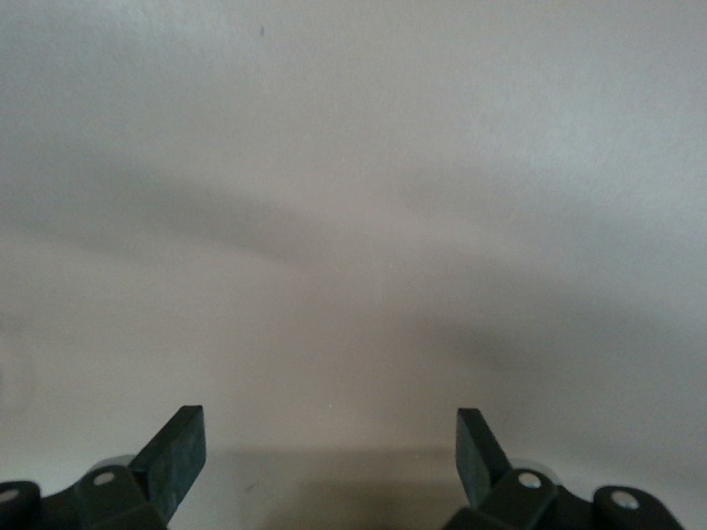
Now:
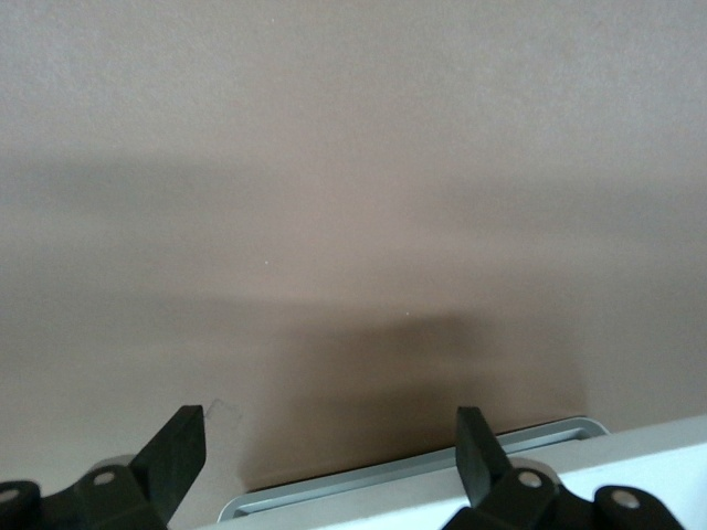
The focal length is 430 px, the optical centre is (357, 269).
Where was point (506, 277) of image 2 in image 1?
hidden
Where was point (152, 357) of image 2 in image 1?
[222, 445]
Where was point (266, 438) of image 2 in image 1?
[287, 513]
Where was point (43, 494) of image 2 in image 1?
on the gripper
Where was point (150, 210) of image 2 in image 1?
[258, 356]
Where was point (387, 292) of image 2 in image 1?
[408, 440]
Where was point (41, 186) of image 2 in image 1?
[182, 322]
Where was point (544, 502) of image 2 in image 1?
on the gripper
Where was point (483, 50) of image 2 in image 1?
[522, 317]
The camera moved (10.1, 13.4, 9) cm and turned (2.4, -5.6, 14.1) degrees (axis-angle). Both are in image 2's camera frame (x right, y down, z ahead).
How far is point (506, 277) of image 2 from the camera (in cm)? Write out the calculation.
In image 1: hidden, so can't triangulate
Estimated depth ~ 27.5 cm
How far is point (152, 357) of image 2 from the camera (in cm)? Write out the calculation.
In image 1: (222, 445)
Lens distortion: small
Corrected for the turn = (222, 445) rotated by (-2.4, 5.6, -14.1) degrees = (313, 485)
Parallax in x = 313 - 152 = 161 px
Pixels from centre = 313 - 357 = -44 px
Depth = (focal length * move right - pixels from centre * move ahead) / parallax = (430 * 10.1 - (-44) * 9) / 161 = (4343 - (-396)) / 161 = 4739 / 161 = 29.4 cm
